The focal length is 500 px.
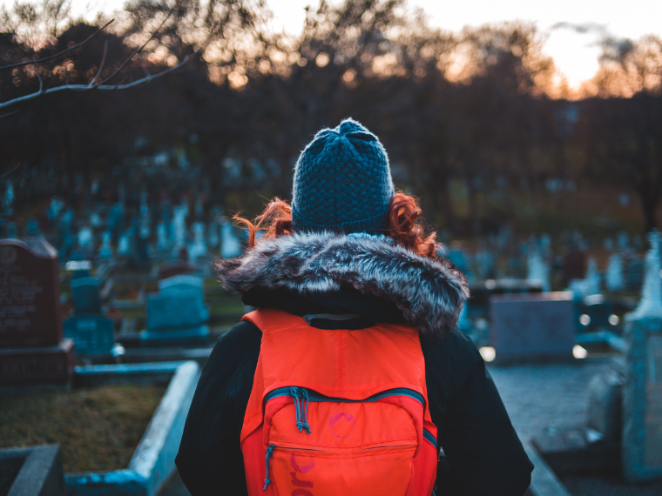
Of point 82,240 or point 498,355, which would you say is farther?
point 82,240

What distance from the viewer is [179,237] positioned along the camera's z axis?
50.3ft

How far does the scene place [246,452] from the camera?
4.24ft

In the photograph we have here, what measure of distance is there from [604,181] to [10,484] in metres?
26.2

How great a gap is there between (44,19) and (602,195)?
86.7ft

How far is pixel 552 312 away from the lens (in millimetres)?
6820

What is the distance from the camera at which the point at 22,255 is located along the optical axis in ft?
14.7

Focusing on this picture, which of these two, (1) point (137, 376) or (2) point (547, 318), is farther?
(2) point (547, 318)

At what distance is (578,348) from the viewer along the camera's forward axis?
23.4ft

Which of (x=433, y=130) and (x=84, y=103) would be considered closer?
(x=84, y=103)

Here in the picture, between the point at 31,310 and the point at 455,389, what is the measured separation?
170 inches

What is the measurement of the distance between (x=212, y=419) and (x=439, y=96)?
20.0 metres

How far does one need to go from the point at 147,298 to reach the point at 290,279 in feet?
20.1

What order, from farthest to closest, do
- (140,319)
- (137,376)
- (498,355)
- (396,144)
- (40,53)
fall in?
1. (396,144)
2. (140,319)
3. (498,355)
4. (137,376)
5. (40,53)

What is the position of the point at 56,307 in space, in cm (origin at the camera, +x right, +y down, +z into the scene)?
(-247, 54, 456)

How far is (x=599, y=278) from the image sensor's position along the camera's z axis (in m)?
11.5

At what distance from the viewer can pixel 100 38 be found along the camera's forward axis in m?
6.65

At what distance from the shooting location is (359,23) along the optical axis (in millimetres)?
12794

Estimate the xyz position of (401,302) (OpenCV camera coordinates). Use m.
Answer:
(0.19, 0.14, 1.29)

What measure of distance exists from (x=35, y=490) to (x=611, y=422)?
151 inches

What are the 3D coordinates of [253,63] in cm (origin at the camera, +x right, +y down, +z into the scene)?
(-203, -482, 1308)

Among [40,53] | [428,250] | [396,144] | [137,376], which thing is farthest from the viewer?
[396,144]

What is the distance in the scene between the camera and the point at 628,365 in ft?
11.9
